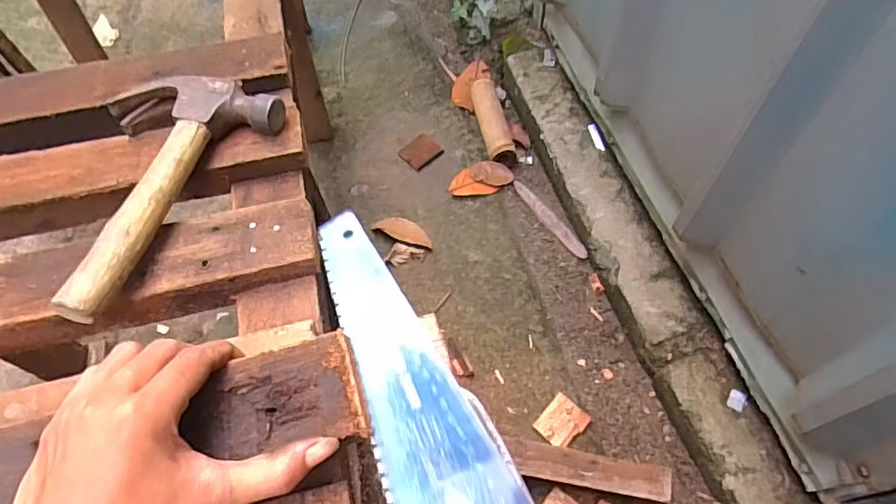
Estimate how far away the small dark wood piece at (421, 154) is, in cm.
101.6
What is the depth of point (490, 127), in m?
1.014
